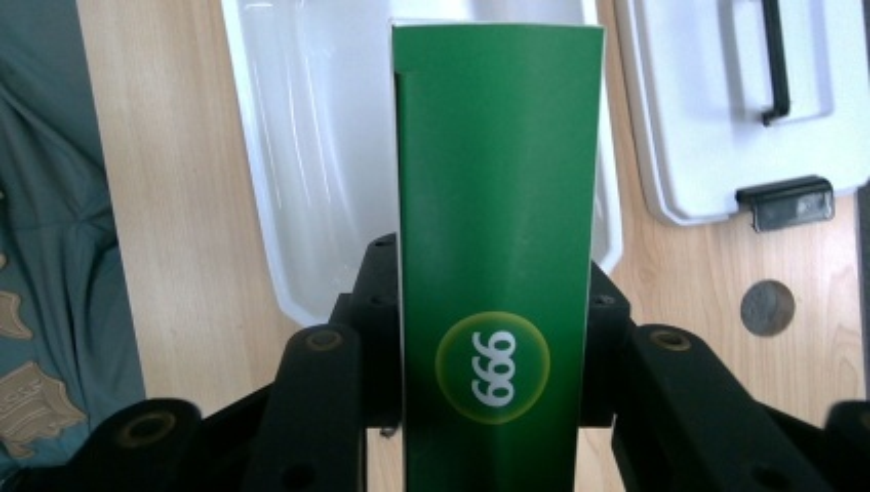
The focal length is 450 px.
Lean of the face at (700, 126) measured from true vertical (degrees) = 88 deg
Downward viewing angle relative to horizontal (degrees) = 84 deg
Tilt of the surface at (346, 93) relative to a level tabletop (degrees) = 1 deg
